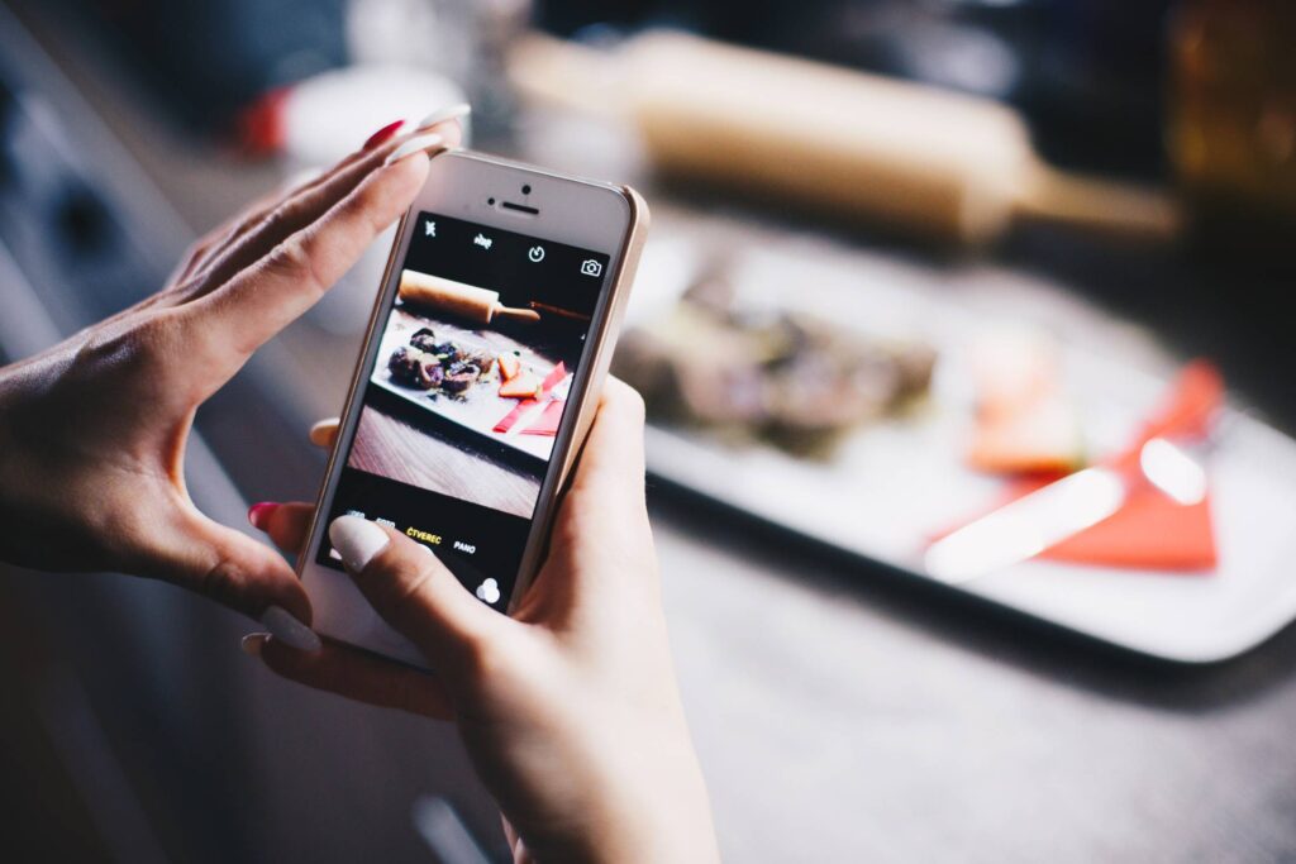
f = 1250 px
When the smartphone is compared to the rolling pin at (x=830, y=135), the one with the greater longest dimension is the rolling pin.
The true width of the smartphone is six centimetres.
From the camera's viewpoint, the closer of the smartphone and the rolling pin at (x=830, y=135) is the smartphone.
The straight-line distance between the smartphone at (x=477, y=380) and the rolling pin at (x=830, y=135) is thirty-five centimetres.
